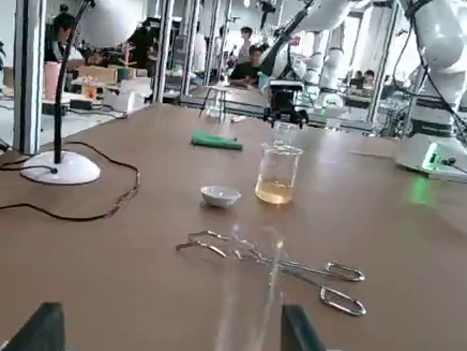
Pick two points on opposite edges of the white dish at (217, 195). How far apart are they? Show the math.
True span ≈ 6.2 cm
Opposite edges: (202, 196), (240, 196)
Span in pixels = 240 - 202 = 38 px
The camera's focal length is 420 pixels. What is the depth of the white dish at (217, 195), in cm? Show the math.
Distance from the camera = focal length · true span / span in pixels = 420 · 6.2 / 38 = 68.5 cm
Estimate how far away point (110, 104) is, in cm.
170.2
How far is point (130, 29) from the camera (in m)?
0.781
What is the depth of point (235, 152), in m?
1.139
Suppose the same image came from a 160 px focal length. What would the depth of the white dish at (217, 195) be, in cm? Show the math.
Distance from the camera = focal length · true span / span in pixels = 160 · 6.2 / 38 = 26.1 cm
